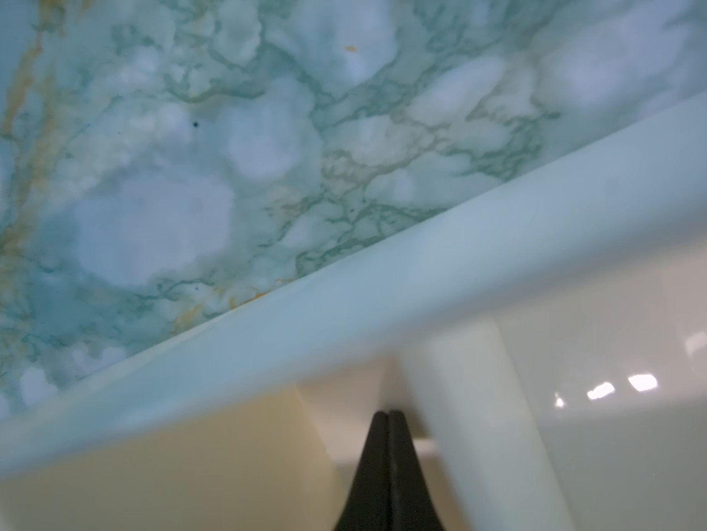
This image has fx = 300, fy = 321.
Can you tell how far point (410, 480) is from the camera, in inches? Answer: 2.6
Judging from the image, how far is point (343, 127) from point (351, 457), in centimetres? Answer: 12.1
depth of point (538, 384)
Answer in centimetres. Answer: 10.1
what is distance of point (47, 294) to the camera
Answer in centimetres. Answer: 15.0
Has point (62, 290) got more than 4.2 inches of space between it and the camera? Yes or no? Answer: Yes
